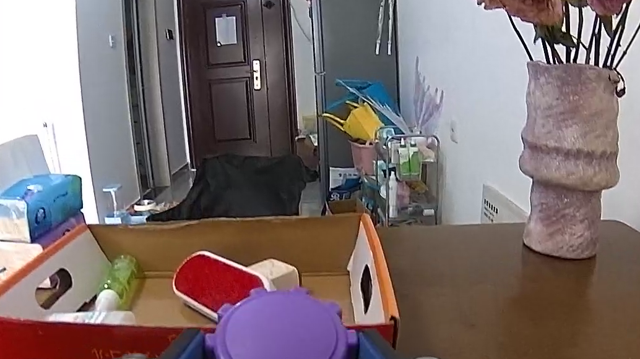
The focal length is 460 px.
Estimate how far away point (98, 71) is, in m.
2.824
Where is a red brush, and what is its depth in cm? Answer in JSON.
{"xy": [210, 282], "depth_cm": 42.9}
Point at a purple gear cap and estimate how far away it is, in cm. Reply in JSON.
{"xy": [281, 351], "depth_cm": 13.3}
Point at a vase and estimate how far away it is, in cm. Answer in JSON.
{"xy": [570, 125], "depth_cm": 44.5}
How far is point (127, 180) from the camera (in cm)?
336.5
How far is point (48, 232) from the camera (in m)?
0.519
